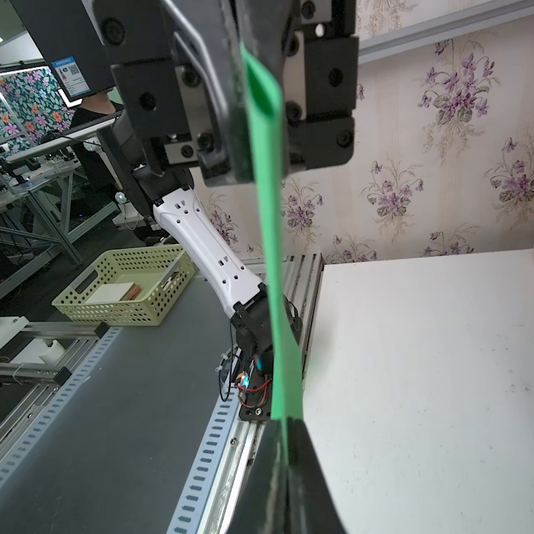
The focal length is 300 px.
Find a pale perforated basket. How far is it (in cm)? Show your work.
Pixel: (147, 262)
Endpoints: (64, 290), (187, 283)
Size in pixels = sqrt((187 - 64)^2 + (290 - 283)^2) = 123 px
Actual size ≈ 31.7 cm
Depth = focal length * actual size / size in pixels = 300 * 31.7 / 123 = 77.3 cm
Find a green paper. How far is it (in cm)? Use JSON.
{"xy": [263, 86], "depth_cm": 6.7}
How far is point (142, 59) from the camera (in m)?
0.111
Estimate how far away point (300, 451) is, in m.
0.071
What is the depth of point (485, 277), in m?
0.562
